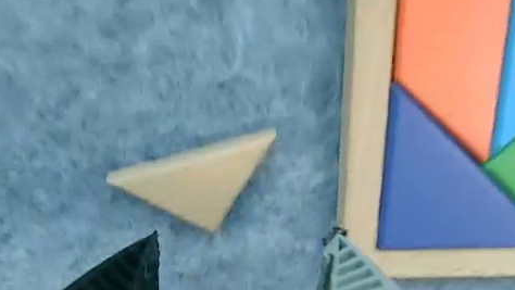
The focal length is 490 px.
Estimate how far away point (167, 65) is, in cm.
13.4
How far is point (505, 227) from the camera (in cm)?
13.5
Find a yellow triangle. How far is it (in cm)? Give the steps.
Pixel: (196, 185)
Opposite edges: (189, 151), (211, 230)
Span in the image = √((211 − 189)² + (230 − 151)²) = 82 px
Real span ≈ 2.5 cm
Depth = focal length × real span ÷ span in the image = 490 × 2.5 ÷ 82 = 14.9 cm
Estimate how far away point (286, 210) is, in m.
0.147
